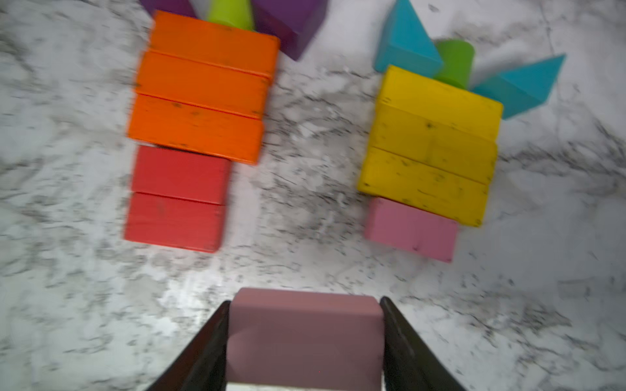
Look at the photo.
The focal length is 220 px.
To land on the end pink rectangular block at (401, 225), should the pink bar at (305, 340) move up or down on screen? Format: JSON
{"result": "up"}

Using the pink bar as the anchor, say whether the green stub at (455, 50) is right or left of it in the image. Format: JSON
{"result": "right"}

Imagine someone sliding the pink bar over to the end pink rectangular block at (401, 225). Right or left, in the image? Format: JSON
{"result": "right"}

Image-space vertical direction needed to move the pink bar onto the green stub: up or down? Format: JSON
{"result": "up"}

width of the end pink rectangular block at (401, 225) more than 0.07 m? Format: JSON
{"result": false}

Does the pink bar have to move farther from or closer to the camera to get to the green stub? Format: JSON
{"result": "farther"}

For the pink bar to reach the end pink rectangular block at (401, 225), which depth direction relative to the camera is needed: farther or closer? Format: JSON
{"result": "farther"}

